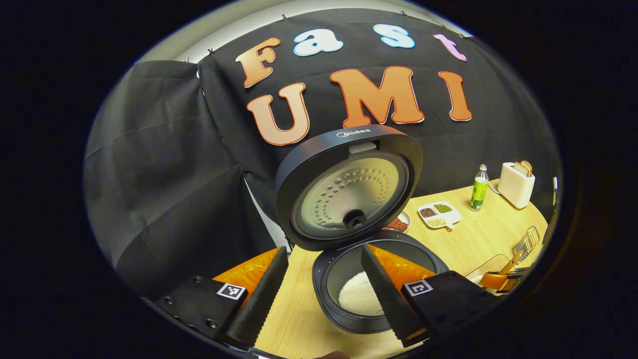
**In terms of depth, which comes first from the camera: the point at x=429, y=101 or the black rice cooker near x=349, y=299?**
the black rice cooker near x=349, y=299

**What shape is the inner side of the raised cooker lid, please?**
Round, like a disc.

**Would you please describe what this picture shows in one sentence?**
A fisheye view shows two gripper jaws in front of an open rice cooker on a light wooden table, with a bottle, a toaster and a divided dish nearby and large letters on a black curtain behind.

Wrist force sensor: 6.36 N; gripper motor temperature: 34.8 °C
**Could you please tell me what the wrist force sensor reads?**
The wrist force sensor reads 6.36 N.

**Estimate the camera's range to the point at x=365, y=146. In mm, please.**
157 mm

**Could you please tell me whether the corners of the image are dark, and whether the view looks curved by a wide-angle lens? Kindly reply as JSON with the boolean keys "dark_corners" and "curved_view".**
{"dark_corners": true, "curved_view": true}

